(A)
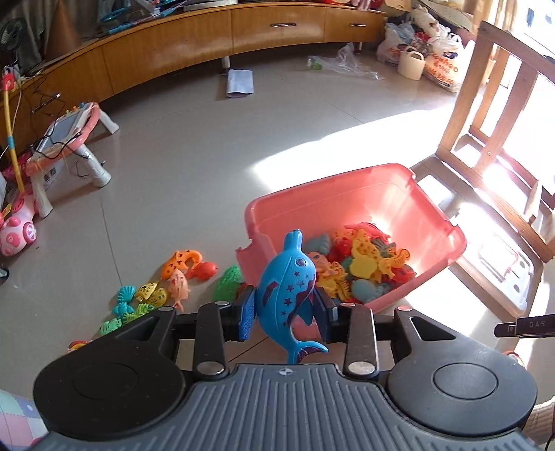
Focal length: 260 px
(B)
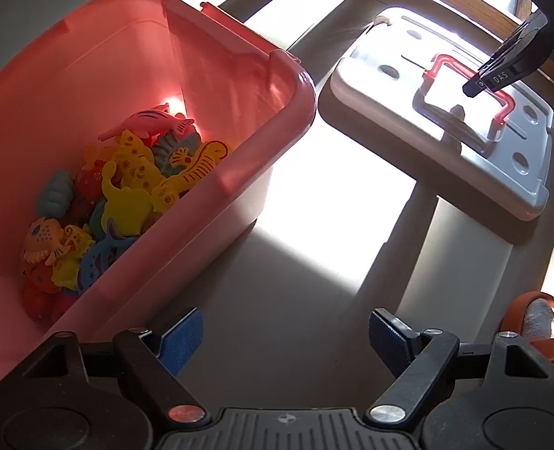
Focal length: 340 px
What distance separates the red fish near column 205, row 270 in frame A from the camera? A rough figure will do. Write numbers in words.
forty-four centimetres
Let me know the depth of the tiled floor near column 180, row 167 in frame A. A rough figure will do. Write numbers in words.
sixty-one centimetres
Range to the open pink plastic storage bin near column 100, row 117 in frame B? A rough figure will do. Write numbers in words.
twenty-seven centimetres
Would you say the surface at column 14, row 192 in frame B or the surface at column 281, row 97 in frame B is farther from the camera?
the surface at column 14, row 192 in frame B
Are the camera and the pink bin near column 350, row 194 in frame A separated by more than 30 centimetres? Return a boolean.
true
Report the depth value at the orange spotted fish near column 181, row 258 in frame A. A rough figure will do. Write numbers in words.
forty-four centimetres
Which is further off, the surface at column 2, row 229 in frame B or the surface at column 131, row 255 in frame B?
the surface at column 2, row 229 in frame B
